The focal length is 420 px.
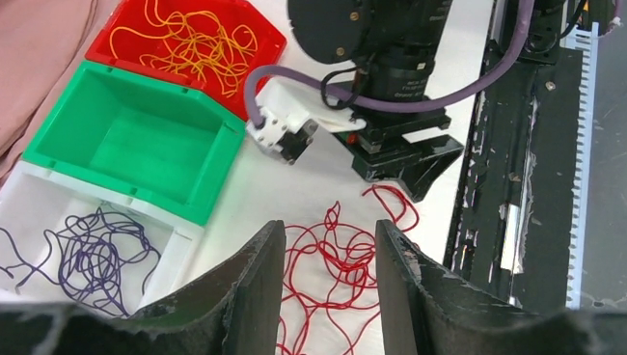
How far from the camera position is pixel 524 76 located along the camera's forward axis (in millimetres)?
484

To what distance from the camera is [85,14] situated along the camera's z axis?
545mm

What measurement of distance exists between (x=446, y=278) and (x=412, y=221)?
0.357 m

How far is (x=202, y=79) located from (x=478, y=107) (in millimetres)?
326

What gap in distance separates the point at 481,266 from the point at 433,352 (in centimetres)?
39.0

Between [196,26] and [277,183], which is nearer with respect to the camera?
[277,183]

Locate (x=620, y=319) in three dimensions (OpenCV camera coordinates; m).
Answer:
(0.024, 0.011, 0.032)

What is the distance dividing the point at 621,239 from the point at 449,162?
0.220 metres

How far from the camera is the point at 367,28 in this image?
0.219 m

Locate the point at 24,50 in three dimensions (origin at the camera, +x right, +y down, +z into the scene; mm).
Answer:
(-356, -157, 527)

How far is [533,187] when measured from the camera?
436 millimetres

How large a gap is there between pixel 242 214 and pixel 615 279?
38.7 cm

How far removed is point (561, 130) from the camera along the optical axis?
0.455 meters

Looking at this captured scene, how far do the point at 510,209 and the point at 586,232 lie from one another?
0.260 ft

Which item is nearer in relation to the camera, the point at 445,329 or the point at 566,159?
the point at 445,329

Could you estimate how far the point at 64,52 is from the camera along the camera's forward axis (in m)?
0.527

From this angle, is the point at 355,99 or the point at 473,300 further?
the point at 355,99

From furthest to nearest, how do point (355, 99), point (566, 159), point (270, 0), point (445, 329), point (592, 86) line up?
1. point (270, 0)
2. point (592, 86)
3. point (566, 159)
4. point (355, 99)
5. point (445, 329)

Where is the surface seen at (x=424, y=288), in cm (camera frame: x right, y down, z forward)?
(2.3, 2.3, 8.3)

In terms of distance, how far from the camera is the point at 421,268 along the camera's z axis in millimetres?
97

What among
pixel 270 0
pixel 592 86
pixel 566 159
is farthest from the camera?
pixel 270 0

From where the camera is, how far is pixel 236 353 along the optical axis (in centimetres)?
7.4

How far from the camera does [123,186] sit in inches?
15.44
